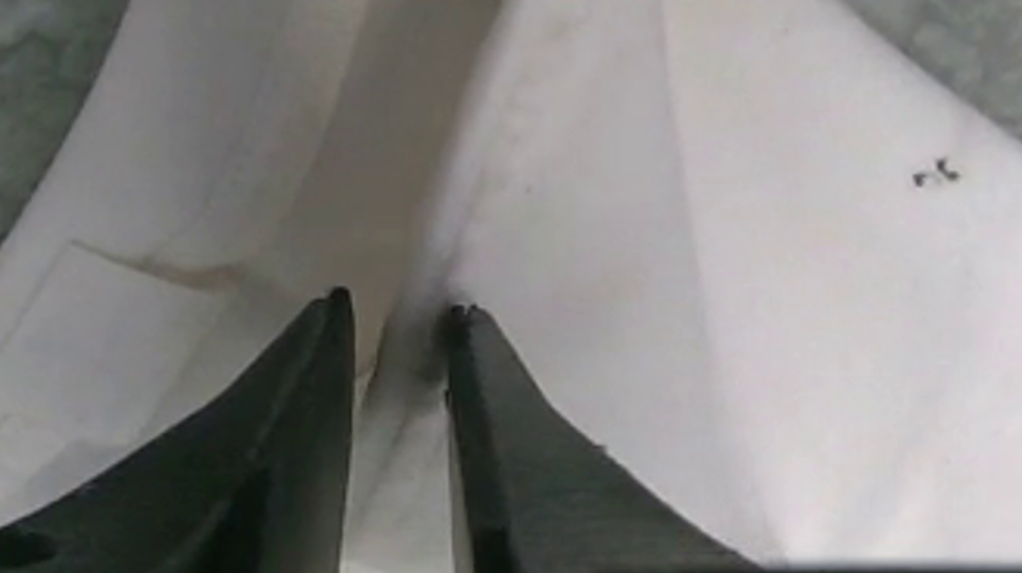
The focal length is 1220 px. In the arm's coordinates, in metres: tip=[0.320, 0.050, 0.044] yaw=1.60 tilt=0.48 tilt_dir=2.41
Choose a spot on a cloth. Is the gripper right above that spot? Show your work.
Cloth: pixel (447, 54)
Going straight down, the gripper lands at: (328, 190)
Gap right in the image ≈ 0.018 m
Gap up in the image ≈ 0.019 m
Image right, in the arm's axes = (cos(yaw), sin(yaw)) = (cos(1.60), sin(1.60)) = (-0.029, 1.000)
Image up, in the arm's axes = (-sin(yaw), cos(yaw)) = (-1.000, -0.029)
Move = gap right × image right + gap up × image up = 0.018 × (-0.029, 1.000) + 0.019 × (-1.000, -0.029) = (-0.020, 0.017) m
Goal = tip + move = (0.320, 0.050) + (-0.020, 0.017) = (0.300, 0.067) m
Length of the move = √((-0.020)² + 0.017²) = 0.026 m
Lined up (within 0.02 m)? 0.026 ≥ 0.02, so no
